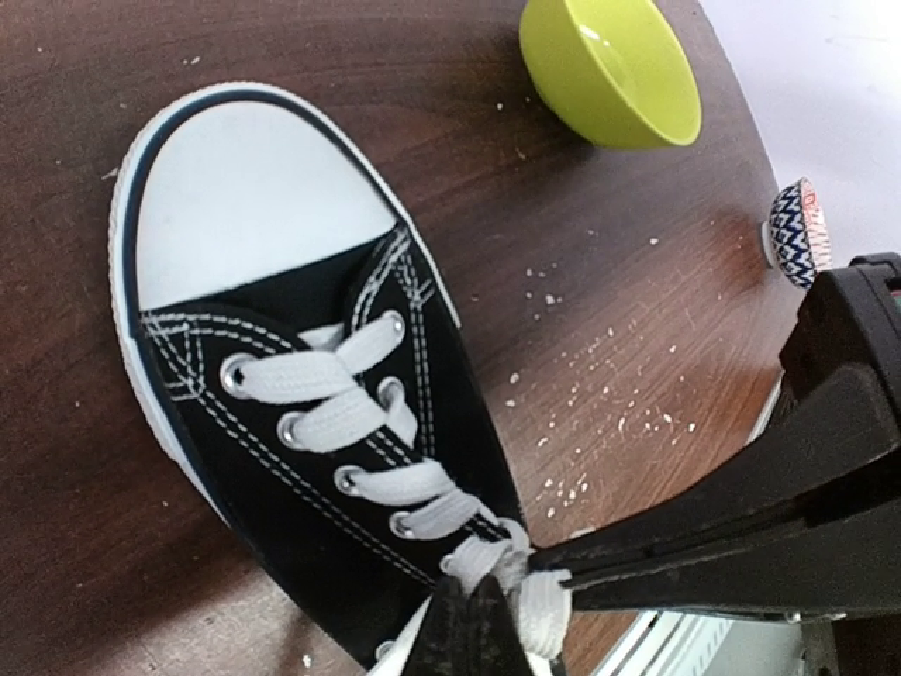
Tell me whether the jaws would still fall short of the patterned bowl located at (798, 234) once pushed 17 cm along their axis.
Yes
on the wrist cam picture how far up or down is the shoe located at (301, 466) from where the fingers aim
Up 2.2 cm
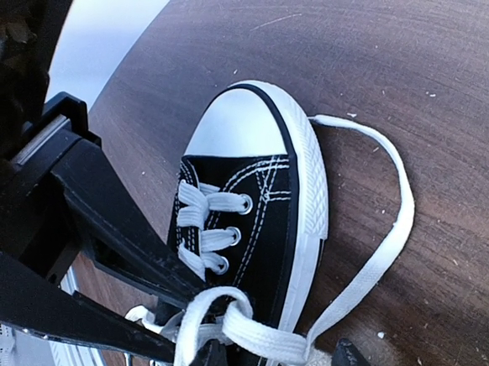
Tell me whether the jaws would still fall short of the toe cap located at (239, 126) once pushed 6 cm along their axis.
Yes
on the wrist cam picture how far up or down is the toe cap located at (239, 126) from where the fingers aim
Up 6.4 cm
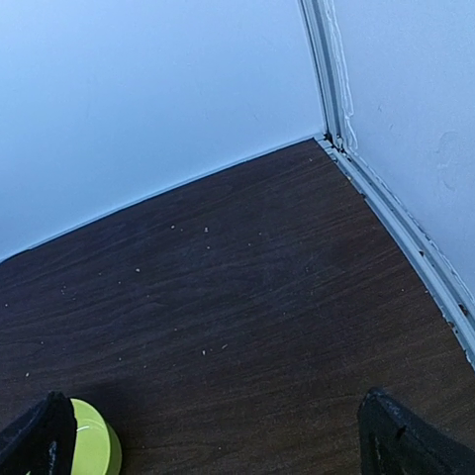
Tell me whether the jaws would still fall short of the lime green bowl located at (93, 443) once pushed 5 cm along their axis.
Yes
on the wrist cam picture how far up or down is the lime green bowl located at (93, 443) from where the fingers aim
Down 23.0 cm
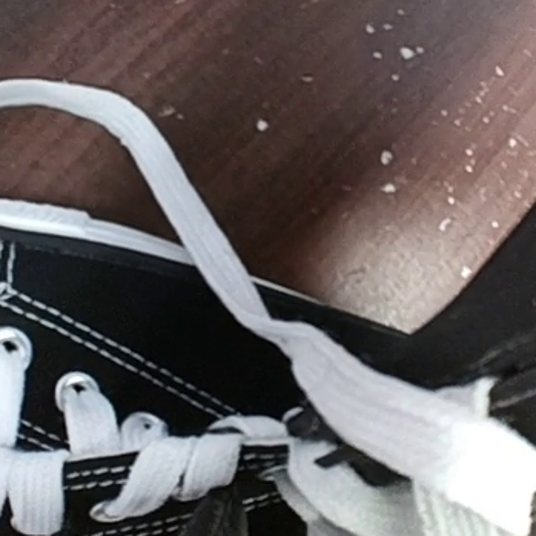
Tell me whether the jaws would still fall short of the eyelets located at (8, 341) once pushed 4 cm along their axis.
No
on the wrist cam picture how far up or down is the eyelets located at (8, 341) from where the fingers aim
Up 2.0 cm
